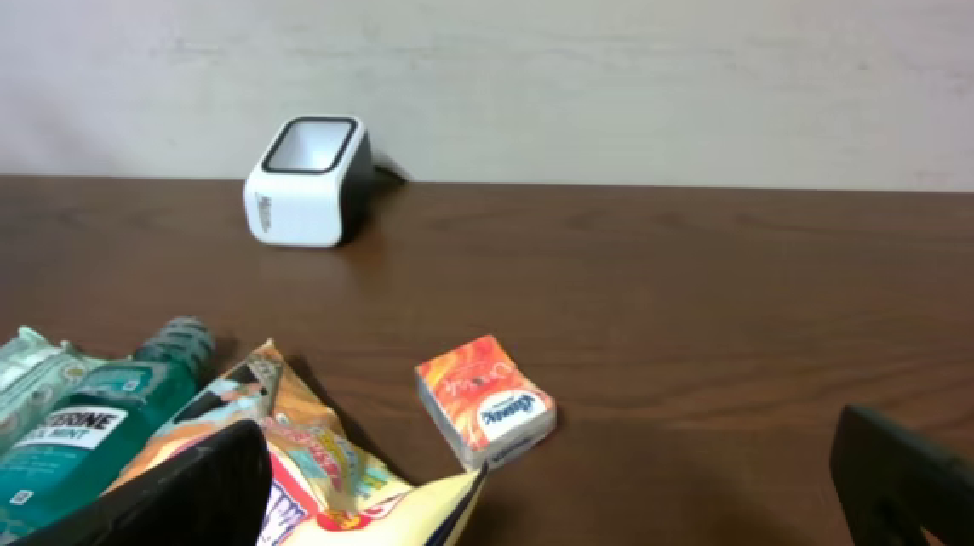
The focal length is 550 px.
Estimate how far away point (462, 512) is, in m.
0.206
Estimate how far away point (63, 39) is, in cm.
56.8
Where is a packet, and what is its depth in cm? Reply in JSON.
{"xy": [349, 519], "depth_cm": 20.3}
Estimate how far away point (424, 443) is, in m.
0.307
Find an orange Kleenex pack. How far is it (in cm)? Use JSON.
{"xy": [494, 412], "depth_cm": 28.7}
